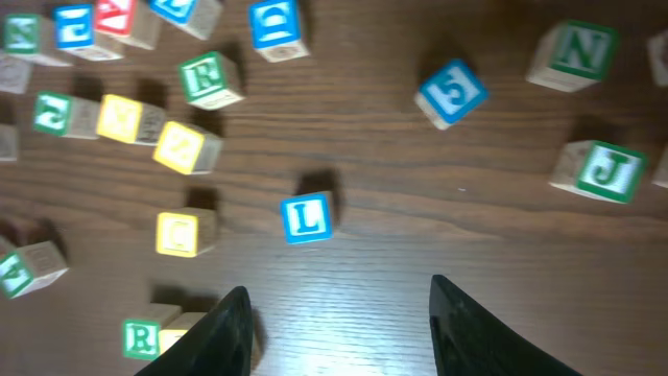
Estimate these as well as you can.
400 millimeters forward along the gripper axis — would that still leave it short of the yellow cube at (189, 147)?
no

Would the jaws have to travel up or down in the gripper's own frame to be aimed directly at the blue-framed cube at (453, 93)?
up

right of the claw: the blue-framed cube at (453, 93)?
yes

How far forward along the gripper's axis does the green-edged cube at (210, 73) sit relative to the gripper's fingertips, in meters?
0.170 meters

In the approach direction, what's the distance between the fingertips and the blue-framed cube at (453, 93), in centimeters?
14.0 centimeters

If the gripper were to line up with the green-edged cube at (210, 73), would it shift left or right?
left

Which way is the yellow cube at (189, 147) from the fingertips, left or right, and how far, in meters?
left: 0.099 meters

